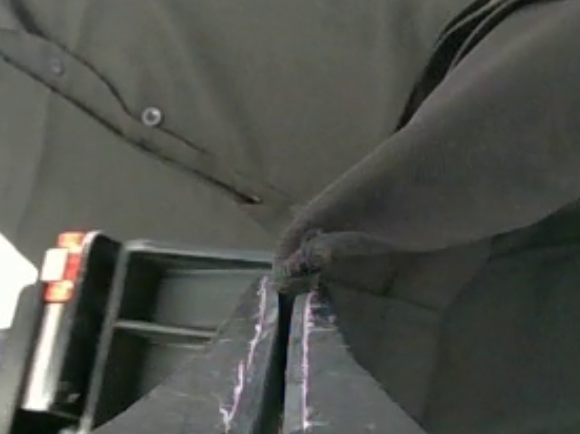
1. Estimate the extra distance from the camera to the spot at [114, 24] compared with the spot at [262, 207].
9.7 cm.
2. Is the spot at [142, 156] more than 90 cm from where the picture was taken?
No.
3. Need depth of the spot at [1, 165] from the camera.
63.2 cm.
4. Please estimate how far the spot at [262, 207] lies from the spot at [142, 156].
11.0 cm.
